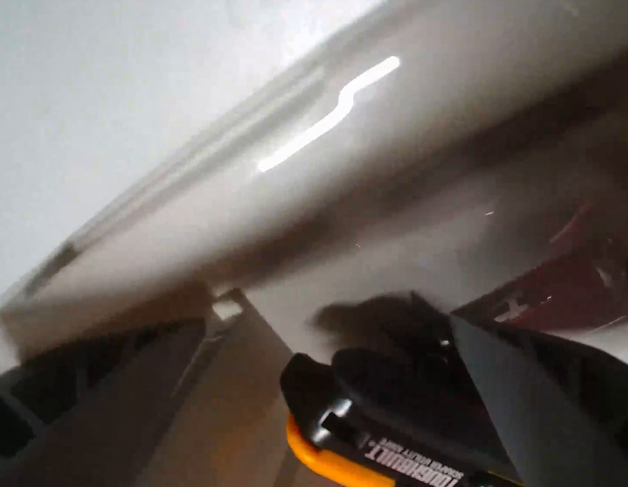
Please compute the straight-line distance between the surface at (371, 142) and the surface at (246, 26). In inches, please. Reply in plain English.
Around 1.6 inches.
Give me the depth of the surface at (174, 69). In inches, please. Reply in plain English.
The surface at (174, 69) sits about 4.2 inches away.
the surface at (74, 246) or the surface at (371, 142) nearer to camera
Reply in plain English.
The surface at (371, 142) is closest.
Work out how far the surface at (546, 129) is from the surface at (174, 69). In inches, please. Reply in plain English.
About 3.7 inches apart.
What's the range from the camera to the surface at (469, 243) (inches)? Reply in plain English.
About 4.4 inches from the camera.
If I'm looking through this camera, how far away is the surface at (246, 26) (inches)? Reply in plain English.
It's about 3.8 inches away.
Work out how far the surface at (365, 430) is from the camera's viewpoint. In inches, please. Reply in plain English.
Approximately 4.3 inches.
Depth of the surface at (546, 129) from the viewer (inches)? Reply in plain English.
Somewhere near 3.5 inches.
